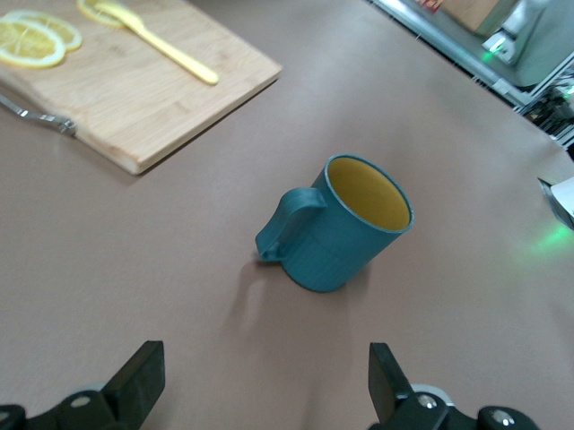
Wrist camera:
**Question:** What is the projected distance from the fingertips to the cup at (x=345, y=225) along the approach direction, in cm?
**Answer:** 8.4

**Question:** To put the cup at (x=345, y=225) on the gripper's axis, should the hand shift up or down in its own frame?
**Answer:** up

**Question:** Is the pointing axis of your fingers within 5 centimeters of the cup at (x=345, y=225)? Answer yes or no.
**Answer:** no

